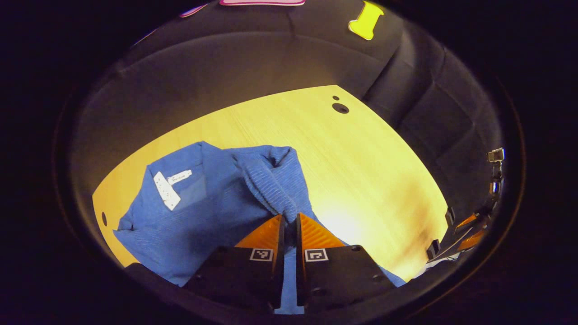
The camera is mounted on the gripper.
- the spot at 330,250 camera range (millimeters): 73
- the spot at 261,251 camera range (millimeters): 73
- Euclidean distance the spot at 261,251 to the spot at 330,250 (millimeters): 42
